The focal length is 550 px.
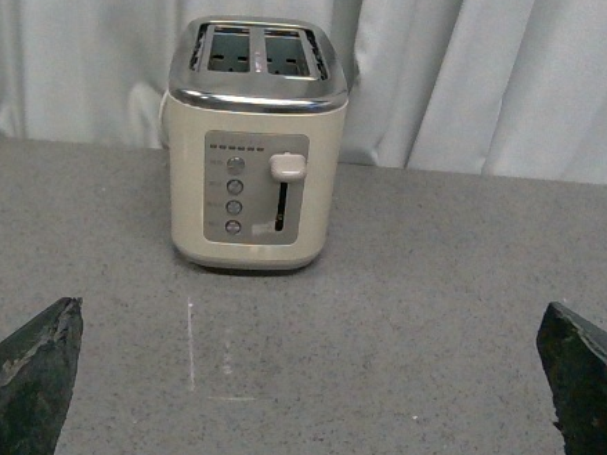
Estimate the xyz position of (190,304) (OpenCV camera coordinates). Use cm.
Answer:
(-10.0, 6.8, 48.1)

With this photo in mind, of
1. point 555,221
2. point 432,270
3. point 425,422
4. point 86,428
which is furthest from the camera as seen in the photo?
point 555,221

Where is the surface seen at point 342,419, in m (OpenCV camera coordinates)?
(0.027, 0.139, 0.404)

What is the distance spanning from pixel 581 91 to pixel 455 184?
17.8 cm

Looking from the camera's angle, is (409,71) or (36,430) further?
(409,71)

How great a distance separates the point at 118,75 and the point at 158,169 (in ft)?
0.425

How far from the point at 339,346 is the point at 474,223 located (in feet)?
0.891

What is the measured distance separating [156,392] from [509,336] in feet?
0.999

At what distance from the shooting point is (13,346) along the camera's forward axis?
78 millimetres

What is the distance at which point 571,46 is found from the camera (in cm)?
64.8

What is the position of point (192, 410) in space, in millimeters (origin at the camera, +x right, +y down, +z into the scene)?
(-80, 131, 392)

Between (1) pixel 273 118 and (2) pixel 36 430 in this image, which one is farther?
(1) pixel 273 118

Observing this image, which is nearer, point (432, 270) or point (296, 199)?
point (296, 199)

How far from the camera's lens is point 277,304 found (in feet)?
1.626

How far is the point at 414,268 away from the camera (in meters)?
0.565

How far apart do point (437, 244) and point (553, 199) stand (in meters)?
0.212

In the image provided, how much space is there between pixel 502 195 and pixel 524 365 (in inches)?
11.60

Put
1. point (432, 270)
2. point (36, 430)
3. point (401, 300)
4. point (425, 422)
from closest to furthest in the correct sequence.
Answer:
point (36, 430) → point (425, 422) → point (401, 300) → point (432, 270)

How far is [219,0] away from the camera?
0.611m

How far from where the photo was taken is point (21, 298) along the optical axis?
1.519ft

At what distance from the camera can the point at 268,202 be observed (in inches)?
18.33

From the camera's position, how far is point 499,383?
0.452m

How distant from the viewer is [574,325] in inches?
3.65
